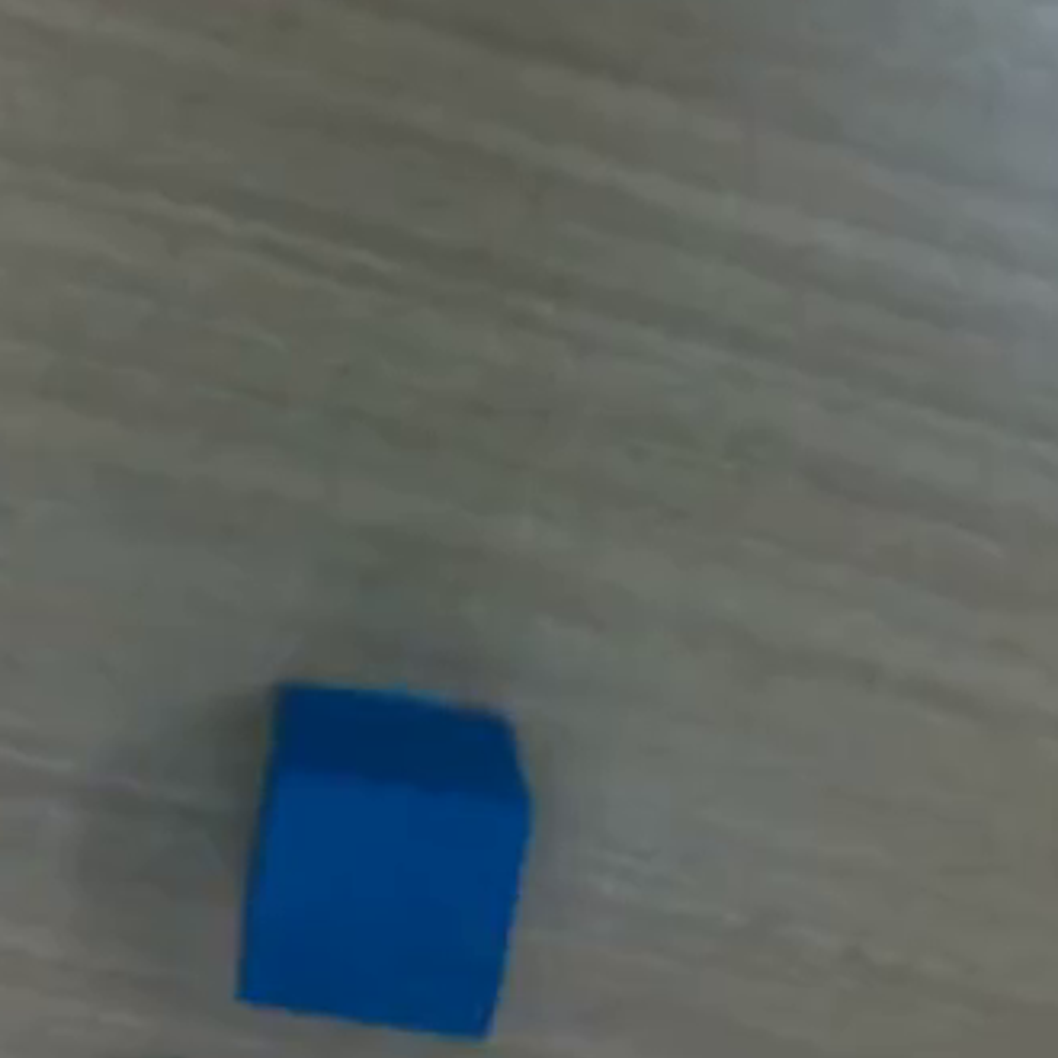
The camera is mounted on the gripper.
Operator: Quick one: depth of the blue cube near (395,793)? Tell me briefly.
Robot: Approximately 18.9 centimeters.
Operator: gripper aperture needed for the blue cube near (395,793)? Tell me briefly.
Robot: 2.6 centimeters, roughly.
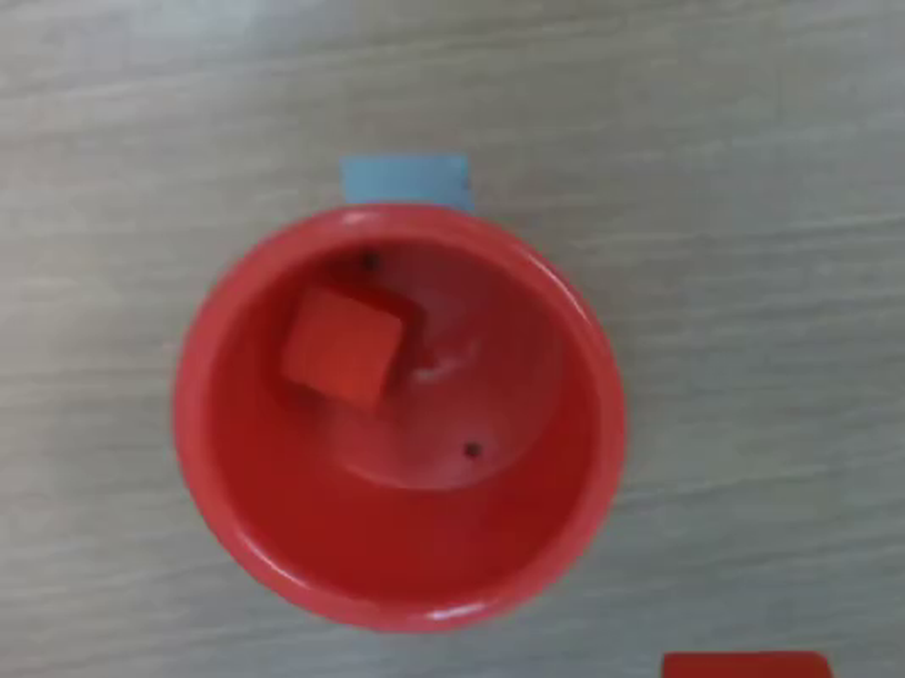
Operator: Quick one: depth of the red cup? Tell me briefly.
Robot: Approximately 28.9 centimeters.
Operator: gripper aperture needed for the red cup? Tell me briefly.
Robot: 9.4 centimeters, roughly.
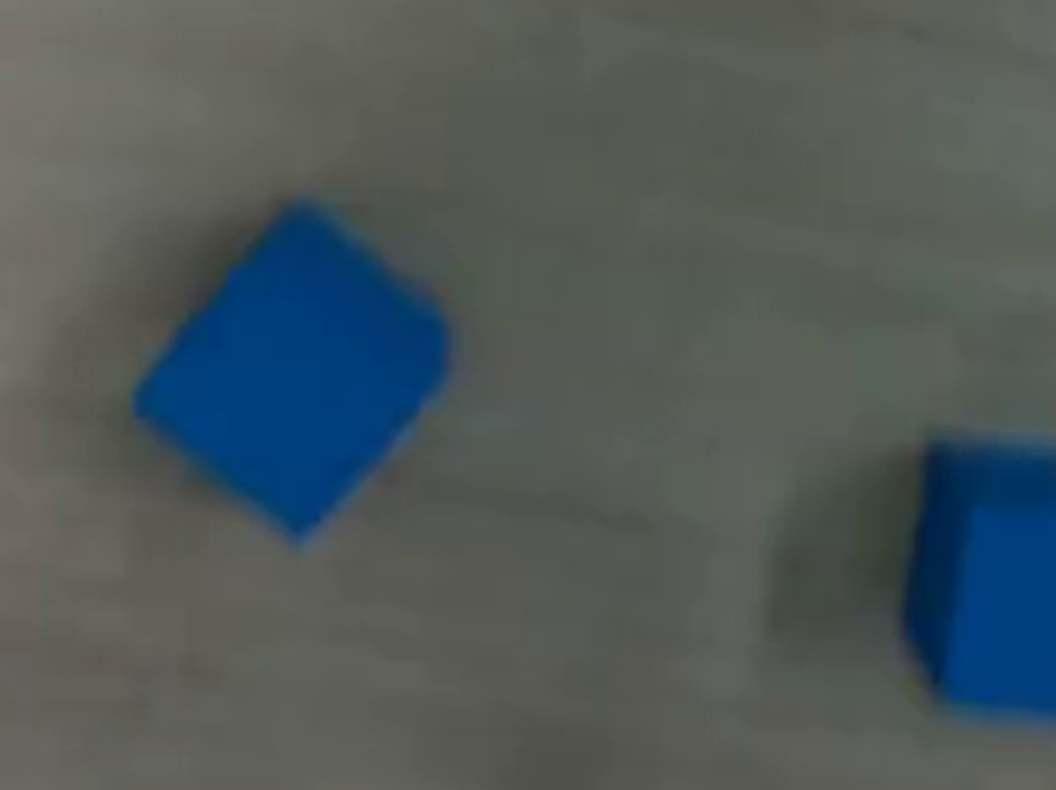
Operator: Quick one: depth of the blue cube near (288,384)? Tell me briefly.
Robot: Approximately 20.4 centimeters.
